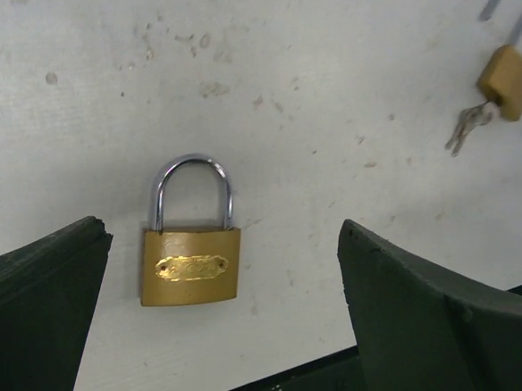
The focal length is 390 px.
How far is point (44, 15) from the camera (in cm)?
22.4
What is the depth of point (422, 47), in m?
0.328
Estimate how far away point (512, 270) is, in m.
0.405
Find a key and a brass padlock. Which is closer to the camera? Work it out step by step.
Key: at (475, 116), depth ≈ 35.4 cm
Brass padlock: at (191, 256), depth ≈ 25.8 cm
Depths: 25.8 < 35.4
Answer: brass padlock
